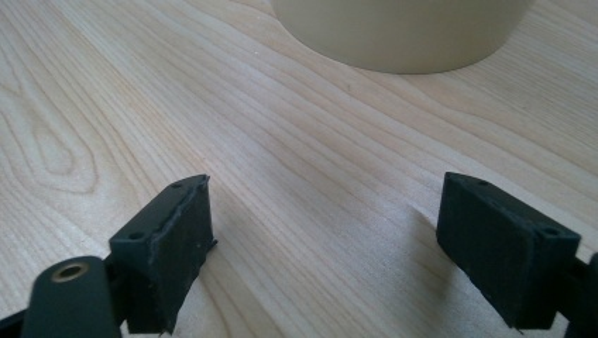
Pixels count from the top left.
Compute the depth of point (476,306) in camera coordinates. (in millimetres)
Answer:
92 mm
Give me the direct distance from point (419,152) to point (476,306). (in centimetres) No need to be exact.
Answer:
6 cm
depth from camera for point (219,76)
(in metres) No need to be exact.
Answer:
0.14 m
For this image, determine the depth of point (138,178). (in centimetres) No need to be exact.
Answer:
11 cm
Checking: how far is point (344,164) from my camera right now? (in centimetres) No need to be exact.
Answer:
12 cm
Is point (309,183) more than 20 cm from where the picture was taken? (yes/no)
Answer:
no
